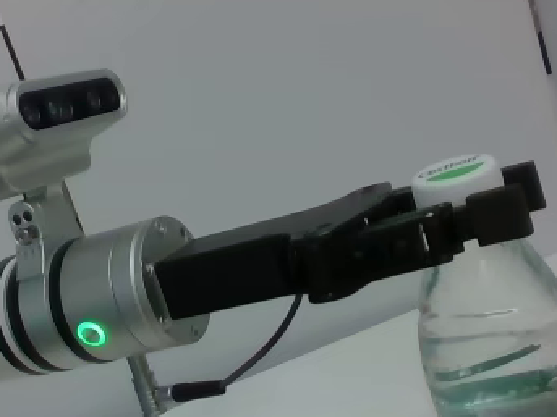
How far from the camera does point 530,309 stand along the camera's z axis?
1.247ft

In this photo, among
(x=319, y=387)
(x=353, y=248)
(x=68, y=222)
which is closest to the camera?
(x=353, y=248)

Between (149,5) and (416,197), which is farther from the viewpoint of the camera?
(149,5)

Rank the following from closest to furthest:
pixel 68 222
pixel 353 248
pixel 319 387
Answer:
1. pixel 353 248
2. pixel 68 222
3. pixel 319 387

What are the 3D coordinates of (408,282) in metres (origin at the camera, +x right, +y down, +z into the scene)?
(0.110, 0.062, 0.832)

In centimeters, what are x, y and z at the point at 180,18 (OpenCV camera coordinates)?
(-7.4, -14.3, 74.8)

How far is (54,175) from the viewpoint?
1.436 feet

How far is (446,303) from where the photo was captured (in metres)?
0.39

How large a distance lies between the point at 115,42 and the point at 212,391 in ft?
0.91

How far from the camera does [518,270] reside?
382 millimetres

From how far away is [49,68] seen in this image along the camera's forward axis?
0.73 metres

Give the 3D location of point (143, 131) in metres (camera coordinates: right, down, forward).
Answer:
(-0.104, -0.059, 0.752)

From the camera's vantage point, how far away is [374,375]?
2.354 feet

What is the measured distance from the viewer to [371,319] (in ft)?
2.69

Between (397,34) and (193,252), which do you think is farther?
(397,34)

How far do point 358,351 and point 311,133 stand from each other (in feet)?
0.58

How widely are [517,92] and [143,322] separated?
19.91 inches

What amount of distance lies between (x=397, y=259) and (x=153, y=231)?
0.11 meters

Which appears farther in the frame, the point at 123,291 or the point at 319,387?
the point at 319,387

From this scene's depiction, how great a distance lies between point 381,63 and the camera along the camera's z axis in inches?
31.22

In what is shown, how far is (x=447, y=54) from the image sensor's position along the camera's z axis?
805 millimetres

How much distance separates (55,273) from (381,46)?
435 mm

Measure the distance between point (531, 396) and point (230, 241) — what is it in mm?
133
